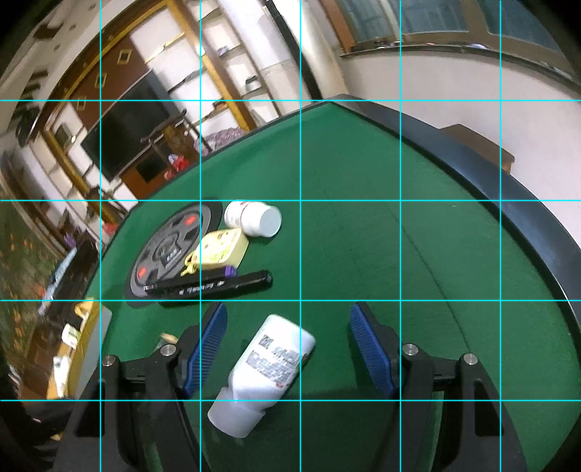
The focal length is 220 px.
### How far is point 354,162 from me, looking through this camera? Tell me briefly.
Maybe 267mm.

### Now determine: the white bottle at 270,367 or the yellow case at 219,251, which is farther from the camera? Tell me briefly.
Probably the yellow case.

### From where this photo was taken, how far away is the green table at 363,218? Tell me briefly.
Maybe 196mm.

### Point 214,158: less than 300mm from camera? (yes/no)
No.

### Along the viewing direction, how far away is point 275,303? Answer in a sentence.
I'd estimate 174mm.

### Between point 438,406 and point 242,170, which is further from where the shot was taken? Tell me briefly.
point 242,170

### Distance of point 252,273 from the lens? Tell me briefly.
Roughly 193mm from the viewpoint.

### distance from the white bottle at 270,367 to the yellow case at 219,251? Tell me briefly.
Around 143mm.

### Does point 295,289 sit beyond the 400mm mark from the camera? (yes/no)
No.

